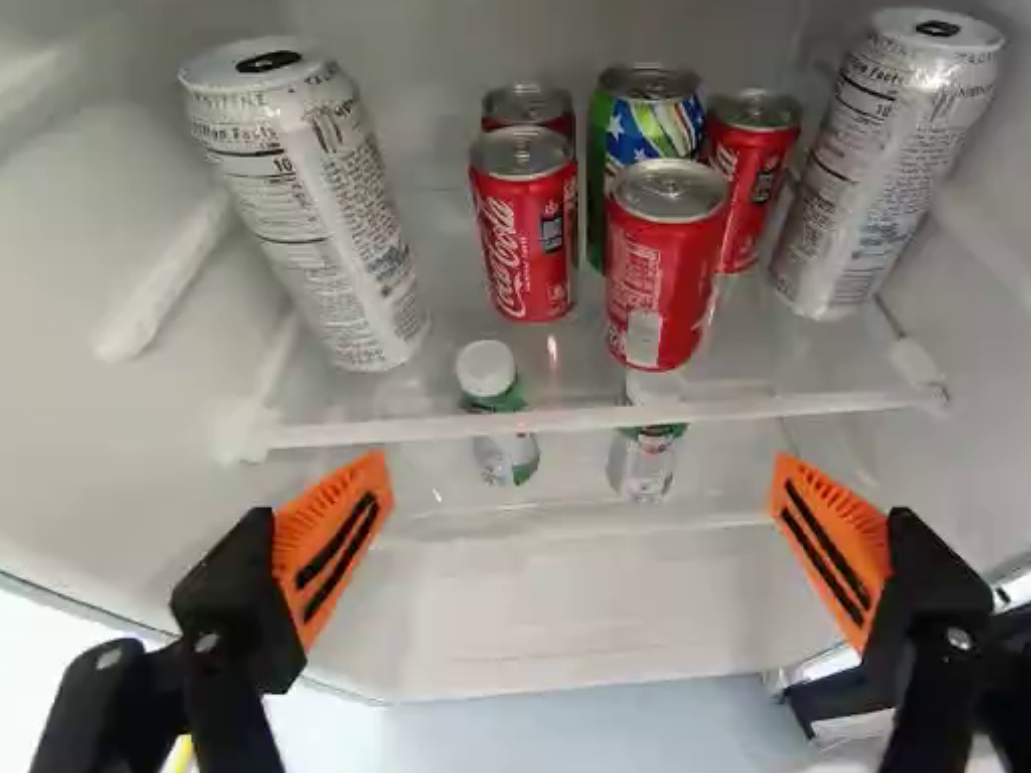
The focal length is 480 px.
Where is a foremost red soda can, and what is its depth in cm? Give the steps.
Position in the image: (752, 127)
Edges: (735, 269), (757, 90)
Size in pixels = √((757 − 735)² + (269 − 90)²) = 180 px
True size ≈ 10.9 cm
Distance = focal length × true size / size in pixels = 480 × 10.9 / 180 = 29.1 cm
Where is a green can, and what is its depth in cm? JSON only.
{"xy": [645, 109], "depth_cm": 24.8}
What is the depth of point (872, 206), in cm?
24.1
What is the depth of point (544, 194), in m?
0.241
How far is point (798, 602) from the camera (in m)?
0.477
